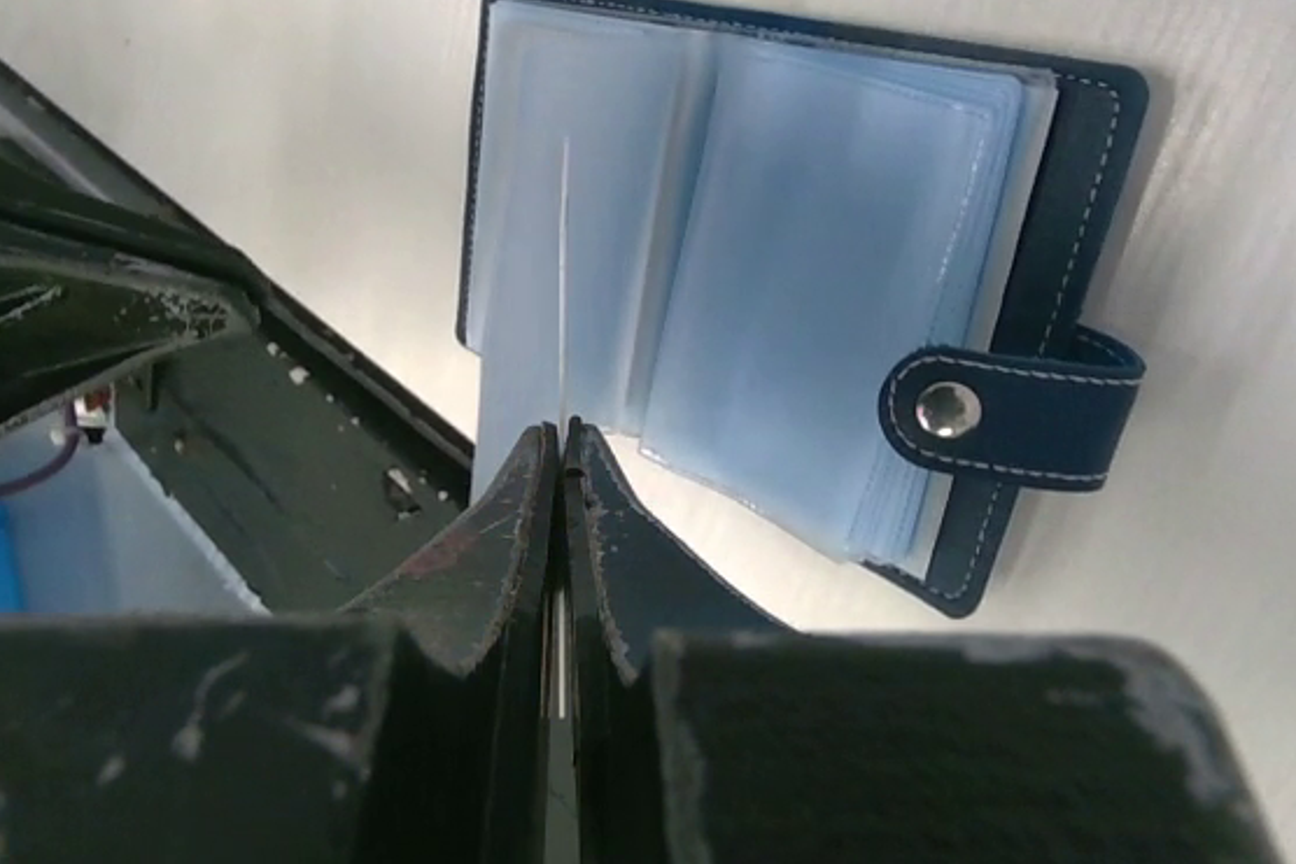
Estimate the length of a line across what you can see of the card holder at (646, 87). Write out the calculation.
Real size ≈ 9.8 cm
Opposite edges: (765, 497), (836, 23)
Size in pixels = √((836 − 765)² + (497 − 23)²) = 479 px
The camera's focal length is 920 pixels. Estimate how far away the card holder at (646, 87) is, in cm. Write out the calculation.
Distance = focal length × real size / size in pixels = 920 × 9.8 / 479 = 18.8 cm
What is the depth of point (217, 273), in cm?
18.1
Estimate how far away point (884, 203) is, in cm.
16.8
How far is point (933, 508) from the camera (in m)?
0.168
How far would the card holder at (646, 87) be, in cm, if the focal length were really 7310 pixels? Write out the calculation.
Distance = focal length × real size / size in pixels = 7310 × 9.8 / 479 = 149.6 cm
